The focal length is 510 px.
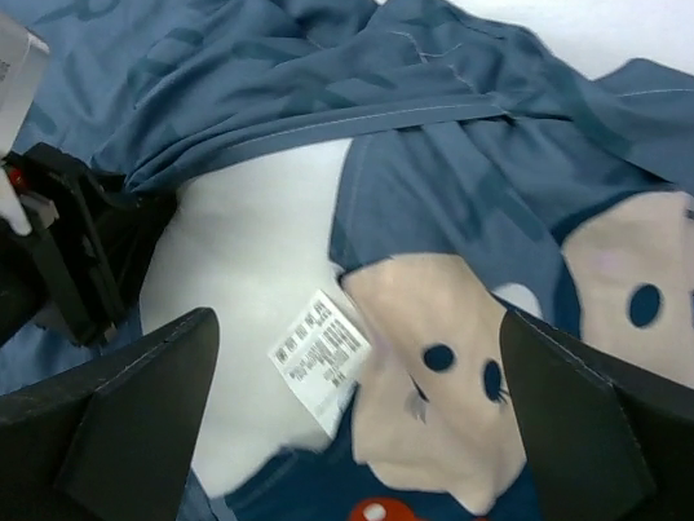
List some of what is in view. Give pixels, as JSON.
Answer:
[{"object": "cartoon mouse faces", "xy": [446, 379]}, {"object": "small white sewn-in care label", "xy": [321, 343]}]

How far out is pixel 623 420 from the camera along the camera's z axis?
80mm

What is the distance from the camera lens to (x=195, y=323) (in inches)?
5.30

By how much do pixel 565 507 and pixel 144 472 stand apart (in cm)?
8.5

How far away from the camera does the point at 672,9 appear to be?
1.107 ft

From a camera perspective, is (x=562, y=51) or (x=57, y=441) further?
(x=562, y=51)

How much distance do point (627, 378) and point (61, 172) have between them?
194mm

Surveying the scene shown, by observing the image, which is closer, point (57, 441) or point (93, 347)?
point (57, 441)

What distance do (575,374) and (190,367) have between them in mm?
90

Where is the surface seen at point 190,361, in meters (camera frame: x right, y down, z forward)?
(-0.039, 0.025, 0.129)

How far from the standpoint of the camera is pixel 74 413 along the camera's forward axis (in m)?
0.078

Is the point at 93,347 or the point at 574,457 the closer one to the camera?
the point at 574,457

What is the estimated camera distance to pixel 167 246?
0.294m

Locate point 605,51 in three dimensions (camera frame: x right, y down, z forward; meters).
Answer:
(0.184, -0.149, 0.351)

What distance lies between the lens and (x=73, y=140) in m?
0.323

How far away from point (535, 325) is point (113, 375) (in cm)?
9.7

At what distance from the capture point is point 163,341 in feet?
0.383

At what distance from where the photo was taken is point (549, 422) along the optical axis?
0.363 feet
